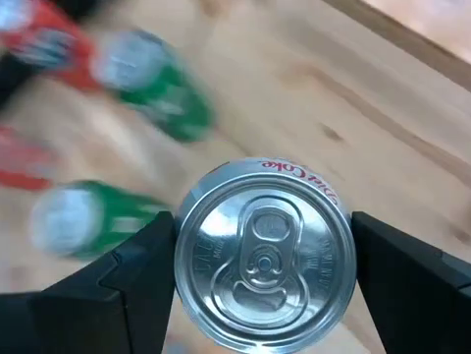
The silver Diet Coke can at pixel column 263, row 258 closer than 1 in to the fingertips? Yep
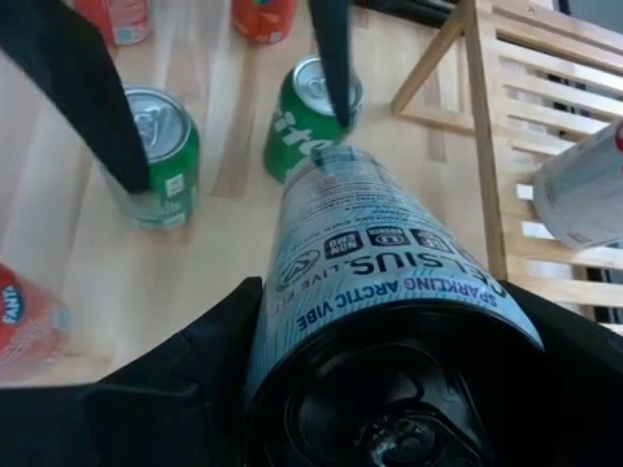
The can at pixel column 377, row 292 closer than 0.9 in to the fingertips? Nope
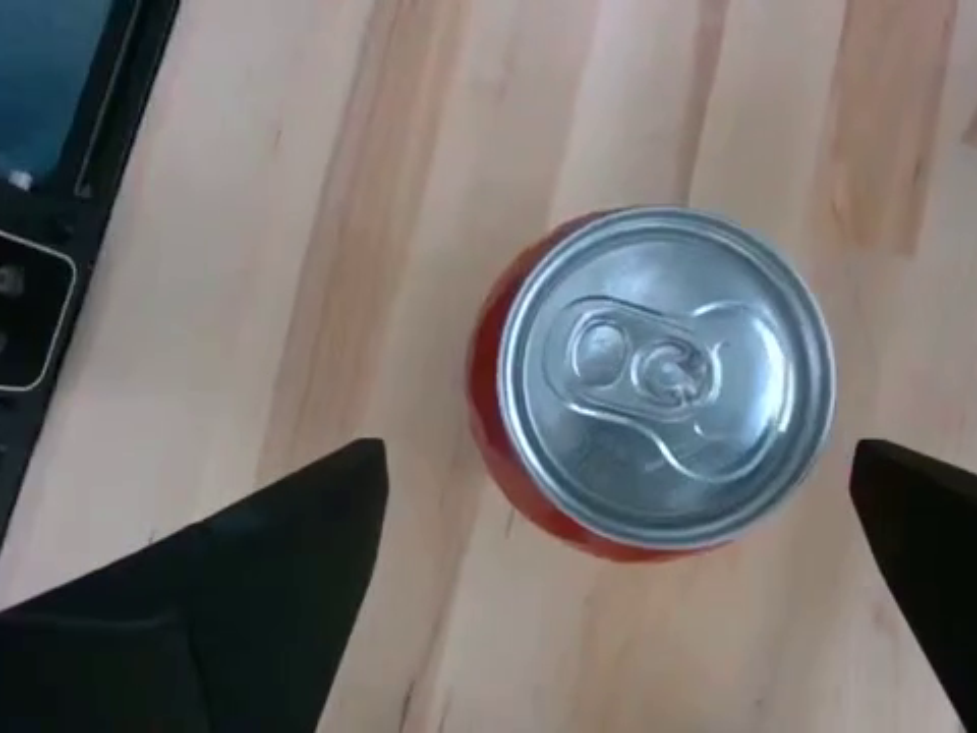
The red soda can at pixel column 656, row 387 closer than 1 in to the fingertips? Yep
